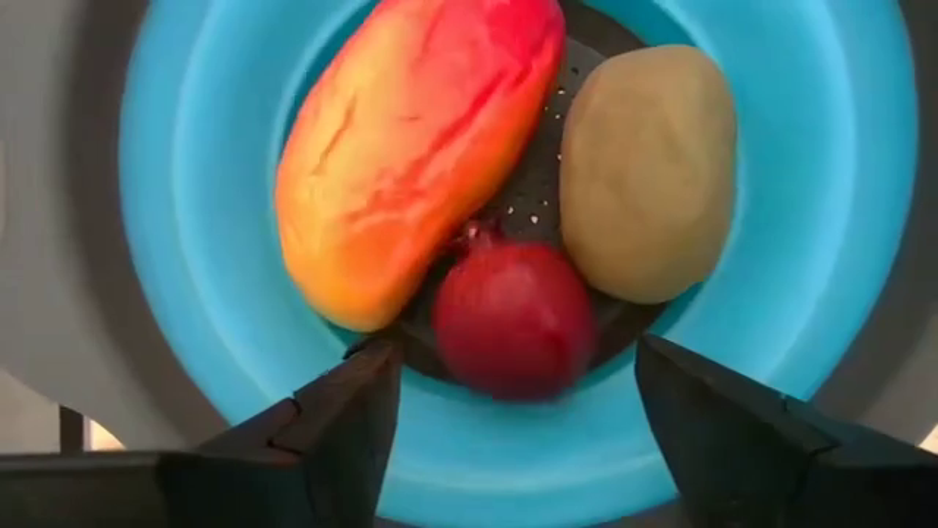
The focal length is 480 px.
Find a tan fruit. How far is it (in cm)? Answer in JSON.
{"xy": [650, 129], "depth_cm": 11.8}
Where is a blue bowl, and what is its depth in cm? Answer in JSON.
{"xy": [496, 467], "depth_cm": 11.7}
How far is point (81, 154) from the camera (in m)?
0.11
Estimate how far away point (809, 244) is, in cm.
11.5
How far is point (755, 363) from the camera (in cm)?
11.5
